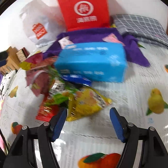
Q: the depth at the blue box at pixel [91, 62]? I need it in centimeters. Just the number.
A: 14.6
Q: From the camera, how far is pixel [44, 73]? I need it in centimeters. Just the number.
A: 16.5
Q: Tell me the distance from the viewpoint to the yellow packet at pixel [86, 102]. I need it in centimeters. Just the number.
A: 12.8
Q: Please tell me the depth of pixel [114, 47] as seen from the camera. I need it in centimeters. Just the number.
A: 15.7
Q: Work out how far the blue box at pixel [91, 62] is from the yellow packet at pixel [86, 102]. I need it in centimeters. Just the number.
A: 7.4
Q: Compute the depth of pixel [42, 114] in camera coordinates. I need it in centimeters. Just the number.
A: 14.0
